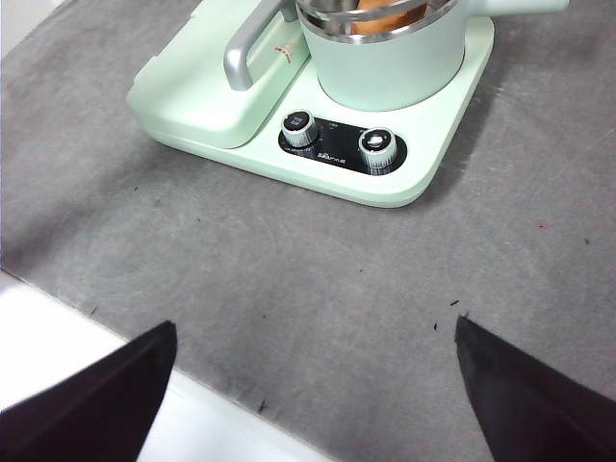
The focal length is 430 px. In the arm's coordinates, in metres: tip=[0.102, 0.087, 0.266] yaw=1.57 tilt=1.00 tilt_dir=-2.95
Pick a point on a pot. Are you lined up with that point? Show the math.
Pot: at (385, 67)
Spot straight below the gripper: (413, 456)
Gap right in the picture ≈ 0.024 m, ignoring height (the point only appears left of the landing spot because of the viewpoint)
Gap up in the picture ≈ 0.291 m
Picture right, in the arm's axes = (cos(yaw), sin(yaw)) = (cos(1.57), sin(1.57)) = (0.001, 1.000)
Picture up, in the arm's axes = (-sin(yaw), cos(yaw)) = (-1.000, 0.001)
Move = gap right × picture right + gap up × picture up = 0.024 × (0.001, 1.000) + 0.291 × (-1.000, 0.001) = (-0.291, 0.024) m
Goal = tip + move = (0.102, 0.087) + (-0.291, 0.024) = (-0.189, 0.111) m
Distance to move = √((-0.291)² + 0.024²) = 0.292 m
Lined up (within 0.02 m)? 0.292 ≥ 0.02, so no
